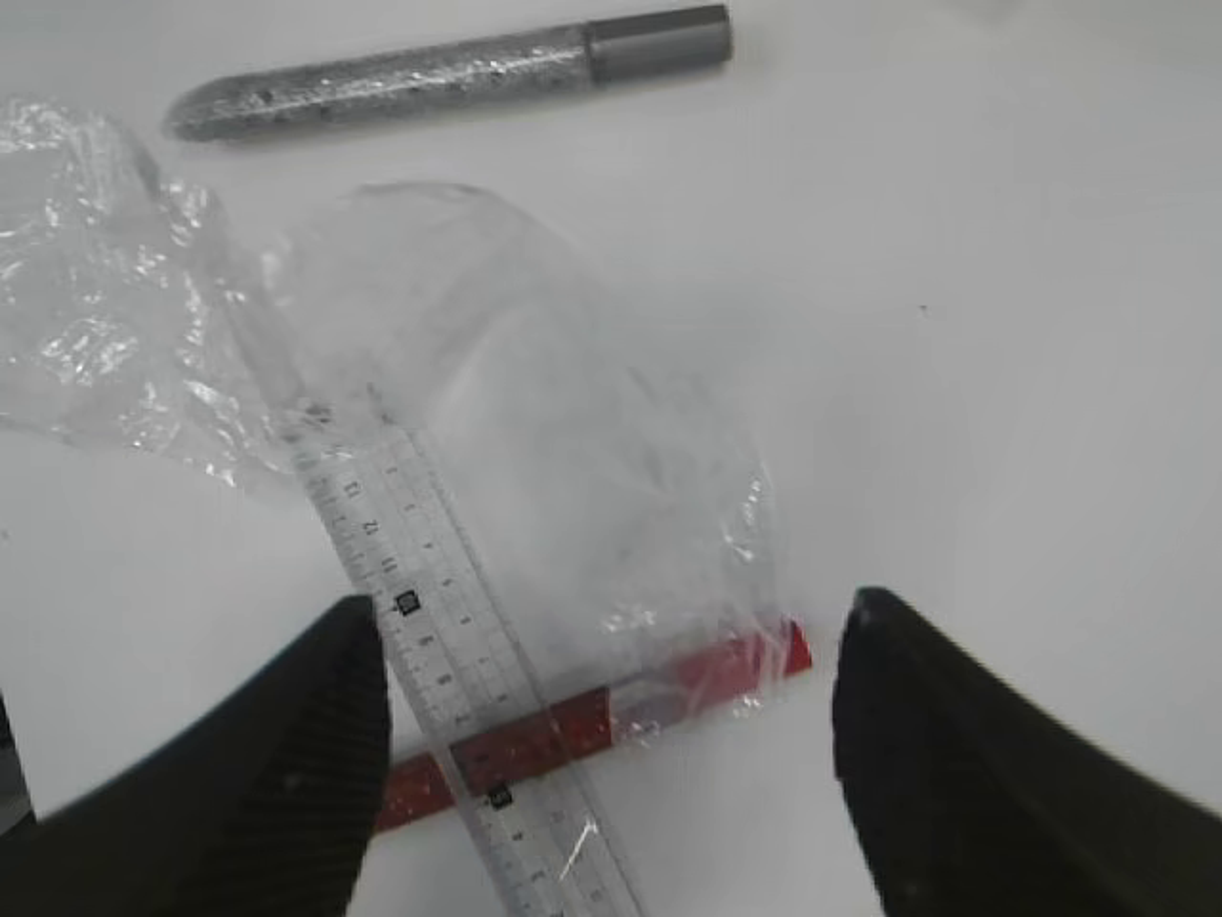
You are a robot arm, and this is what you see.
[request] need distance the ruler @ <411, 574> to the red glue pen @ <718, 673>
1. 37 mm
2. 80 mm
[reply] 2. 80 mm
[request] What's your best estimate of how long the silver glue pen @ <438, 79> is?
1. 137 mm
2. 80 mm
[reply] 1. 137 mm
